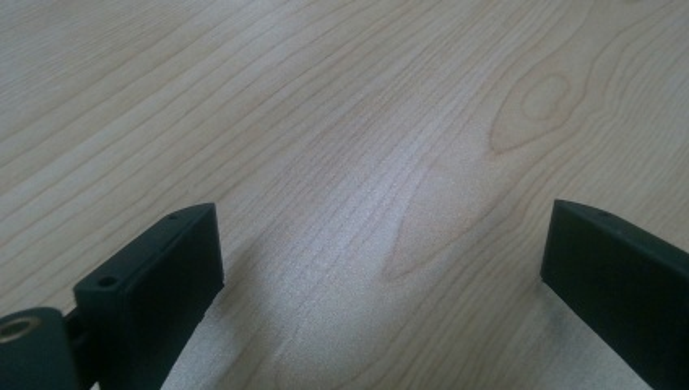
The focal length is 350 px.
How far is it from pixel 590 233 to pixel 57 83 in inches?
7.20

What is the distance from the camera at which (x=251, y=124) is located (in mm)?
126

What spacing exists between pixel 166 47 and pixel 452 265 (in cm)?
13.7

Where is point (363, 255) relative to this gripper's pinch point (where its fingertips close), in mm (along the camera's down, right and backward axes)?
(11, -4, 8)

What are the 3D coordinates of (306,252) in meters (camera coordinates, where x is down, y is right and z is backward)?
(0.017, -0.012, -0.107)

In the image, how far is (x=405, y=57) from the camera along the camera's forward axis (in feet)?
0.447

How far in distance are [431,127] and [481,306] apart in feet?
0.199

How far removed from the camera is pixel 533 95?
12.8 centimetres

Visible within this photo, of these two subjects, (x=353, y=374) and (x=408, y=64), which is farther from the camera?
(x=408, y=64)

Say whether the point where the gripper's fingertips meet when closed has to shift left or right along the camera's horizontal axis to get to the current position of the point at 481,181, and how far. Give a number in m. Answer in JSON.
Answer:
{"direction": "right", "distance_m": 0.035}

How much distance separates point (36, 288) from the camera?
104 millimetres

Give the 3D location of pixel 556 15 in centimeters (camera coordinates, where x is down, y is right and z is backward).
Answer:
(-7.4, 8.7, -14.3)

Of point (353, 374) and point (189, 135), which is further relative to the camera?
point (189, 135)

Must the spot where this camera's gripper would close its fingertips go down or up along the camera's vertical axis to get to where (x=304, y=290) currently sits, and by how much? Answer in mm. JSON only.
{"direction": "down", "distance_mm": 20}

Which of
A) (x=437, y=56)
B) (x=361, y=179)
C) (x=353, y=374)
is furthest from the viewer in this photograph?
(x=437, y=56)

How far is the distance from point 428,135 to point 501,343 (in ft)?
0.223

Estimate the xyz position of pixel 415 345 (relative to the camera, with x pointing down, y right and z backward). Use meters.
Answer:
(0.041, 0.019, -0.096)

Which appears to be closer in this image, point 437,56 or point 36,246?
point 36,246

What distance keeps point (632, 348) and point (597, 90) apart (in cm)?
9.9

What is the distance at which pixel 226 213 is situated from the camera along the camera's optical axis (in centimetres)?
11.2

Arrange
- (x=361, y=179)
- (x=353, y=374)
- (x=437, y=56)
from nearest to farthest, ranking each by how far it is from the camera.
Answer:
(x=353, y=374) → (x=361, y=179) → (x=437, y=56)

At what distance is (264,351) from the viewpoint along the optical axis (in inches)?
3.78

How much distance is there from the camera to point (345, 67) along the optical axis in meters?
0.135

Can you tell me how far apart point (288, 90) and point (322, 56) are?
21 mm

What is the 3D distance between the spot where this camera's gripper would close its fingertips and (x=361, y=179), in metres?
0.013

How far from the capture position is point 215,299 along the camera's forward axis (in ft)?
0.334

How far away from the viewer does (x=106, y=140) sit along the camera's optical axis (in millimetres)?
125
